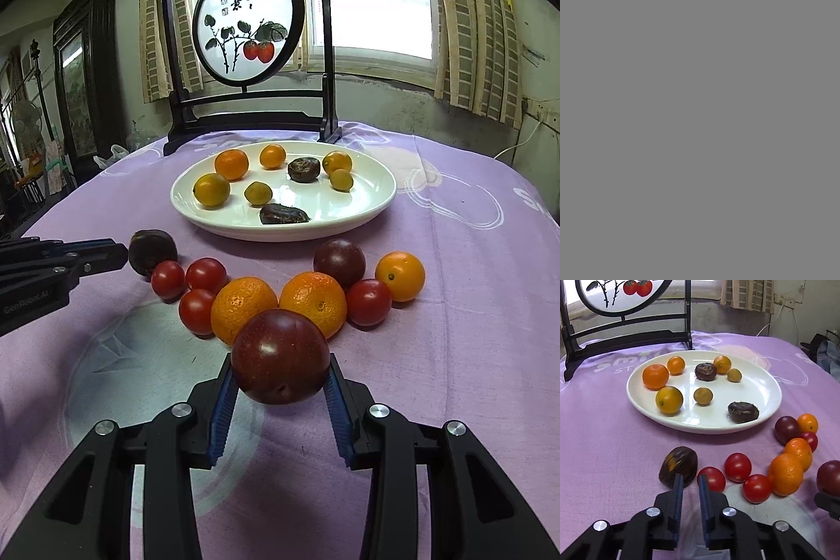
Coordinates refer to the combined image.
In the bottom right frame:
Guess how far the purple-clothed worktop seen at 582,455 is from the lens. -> ~183 millimetres
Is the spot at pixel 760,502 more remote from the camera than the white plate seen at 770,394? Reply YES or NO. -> NO
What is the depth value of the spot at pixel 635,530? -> ~57 millimetres
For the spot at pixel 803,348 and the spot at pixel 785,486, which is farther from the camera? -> the spot at pixel 803,348
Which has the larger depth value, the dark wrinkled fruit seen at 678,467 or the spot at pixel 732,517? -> the dark wrinkled fruit seen at 678,467
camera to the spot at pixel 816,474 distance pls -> ~182 millimetres
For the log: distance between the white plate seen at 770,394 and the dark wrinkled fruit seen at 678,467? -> ~207 millimetres
